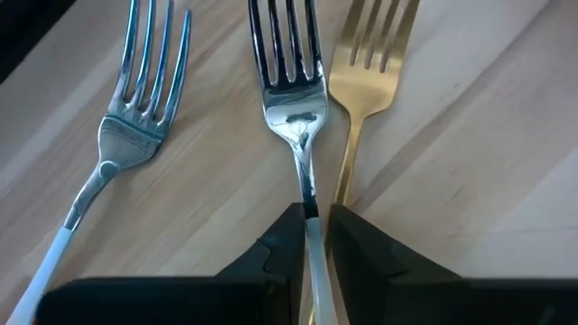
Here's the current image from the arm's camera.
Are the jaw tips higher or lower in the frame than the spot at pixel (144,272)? Higher.
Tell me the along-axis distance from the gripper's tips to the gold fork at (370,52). 1.0 centimetres.
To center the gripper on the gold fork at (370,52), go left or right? Right.
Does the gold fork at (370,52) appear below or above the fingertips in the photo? Above.
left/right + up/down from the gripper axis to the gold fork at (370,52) 1.7 centimetres right, then 5.8 centimetres up.
